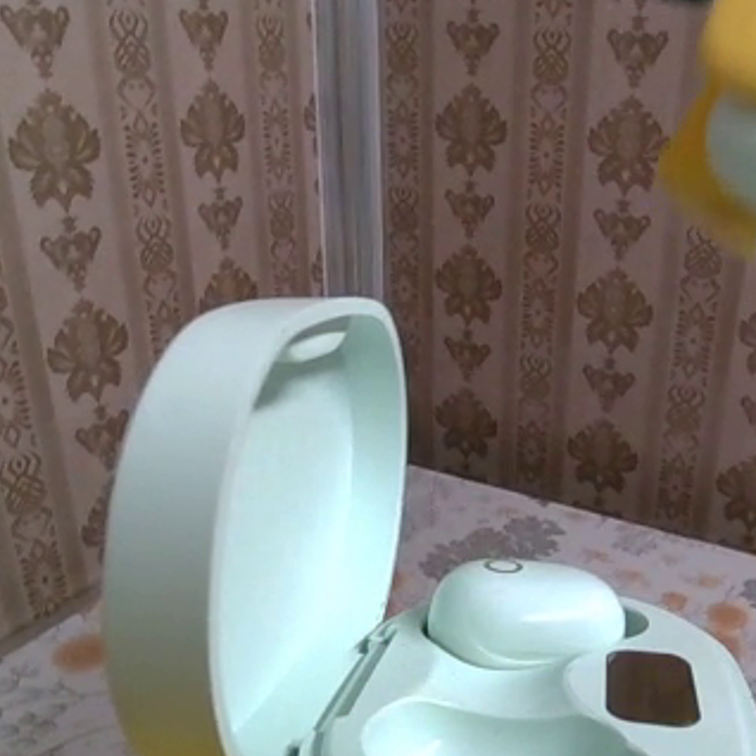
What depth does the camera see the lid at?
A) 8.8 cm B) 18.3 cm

A

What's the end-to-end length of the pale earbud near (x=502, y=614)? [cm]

2.1 cm

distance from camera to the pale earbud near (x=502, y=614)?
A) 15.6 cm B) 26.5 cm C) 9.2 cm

C

